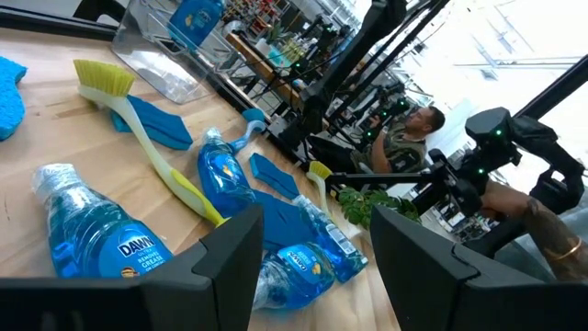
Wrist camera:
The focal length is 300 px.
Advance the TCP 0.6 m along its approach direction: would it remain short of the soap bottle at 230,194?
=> nope
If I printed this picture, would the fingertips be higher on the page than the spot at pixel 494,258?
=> Yep.
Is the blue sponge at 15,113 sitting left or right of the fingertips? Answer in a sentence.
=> Measured against the claw, the blue sponge at 15,113 lies left.
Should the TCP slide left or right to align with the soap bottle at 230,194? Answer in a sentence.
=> Relative to the gripper, the soap bottle at 230,194 is on the left.
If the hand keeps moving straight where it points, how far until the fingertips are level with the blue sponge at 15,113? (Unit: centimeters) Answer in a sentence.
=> In the pointing direction, the distance still to close between the jaws and the blue sponge at 15,113 is 16.2 cm.
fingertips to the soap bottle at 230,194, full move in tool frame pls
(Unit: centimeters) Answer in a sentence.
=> The fingertips will meet the soap bottle at 230,194 after a gripper-frame move of 9.3 cm left, 10.1 cm down and 24.2 cm forward.
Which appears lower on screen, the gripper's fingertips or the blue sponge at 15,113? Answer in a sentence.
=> In the picture, the gripper's fingertips appear lower than the blue sponge at 15,113.
